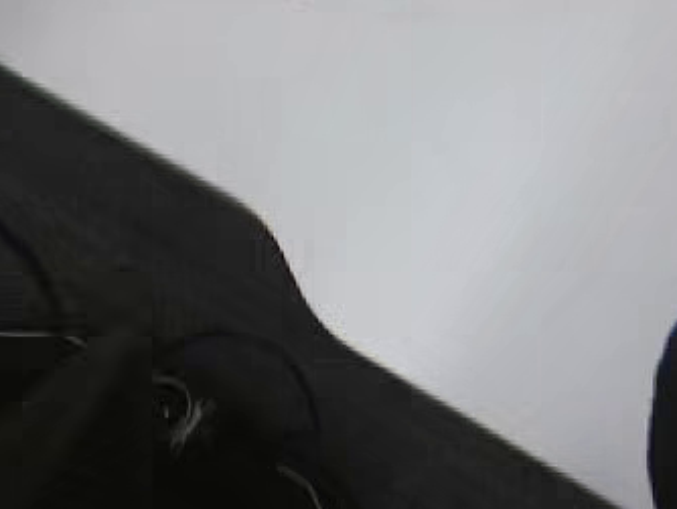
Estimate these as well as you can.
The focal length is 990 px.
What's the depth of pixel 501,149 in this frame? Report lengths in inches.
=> The depth is 13.3 inches.
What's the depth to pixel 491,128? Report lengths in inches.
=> Roughly 13.4 inches from the viewpoint.
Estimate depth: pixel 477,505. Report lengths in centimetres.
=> Maybe 101.9 centimetres.
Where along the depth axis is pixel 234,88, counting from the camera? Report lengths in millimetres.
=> Around 355 millimetres.
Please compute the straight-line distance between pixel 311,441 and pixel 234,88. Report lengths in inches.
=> About 29.2 inches apart.
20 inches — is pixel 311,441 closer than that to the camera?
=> no
